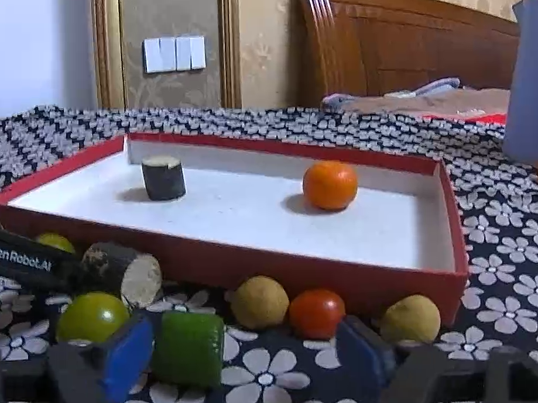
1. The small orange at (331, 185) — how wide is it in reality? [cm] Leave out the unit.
4.2
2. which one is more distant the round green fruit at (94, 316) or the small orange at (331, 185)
small orange
